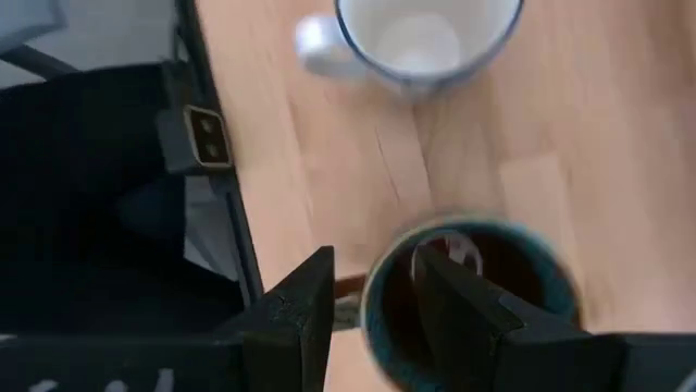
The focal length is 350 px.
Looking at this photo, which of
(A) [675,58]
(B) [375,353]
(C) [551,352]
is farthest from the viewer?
(A) [675,58]

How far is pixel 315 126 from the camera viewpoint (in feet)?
0.93

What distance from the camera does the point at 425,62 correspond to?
0.867 ft

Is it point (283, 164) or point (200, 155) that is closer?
point (200, 155)

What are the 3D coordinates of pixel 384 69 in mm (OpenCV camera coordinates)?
(18, -61, 165)

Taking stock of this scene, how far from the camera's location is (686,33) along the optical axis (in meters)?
0.24

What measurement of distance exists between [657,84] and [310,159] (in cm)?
25.2

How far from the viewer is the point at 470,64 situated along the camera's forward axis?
16.1 cm

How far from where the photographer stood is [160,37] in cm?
33.1

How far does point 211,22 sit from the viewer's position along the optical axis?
29.5 cm

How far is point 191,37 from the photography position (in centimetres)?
29.9

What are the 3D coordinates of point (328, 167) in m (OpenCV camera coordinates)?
(-0.013, -0.025, 0.283)

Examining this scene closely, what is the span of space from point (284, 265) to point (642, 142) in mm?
280

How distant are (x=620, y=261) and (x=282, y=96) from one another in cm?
28.3

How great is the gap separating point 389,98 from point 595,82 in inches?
5.70

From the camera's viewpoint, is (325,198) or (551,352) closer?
(551,352)

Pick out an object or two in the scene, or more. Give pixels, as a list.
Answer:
- dark glazed brown mug (524, 269)

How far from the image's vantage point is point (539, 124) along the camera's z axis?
254 mm
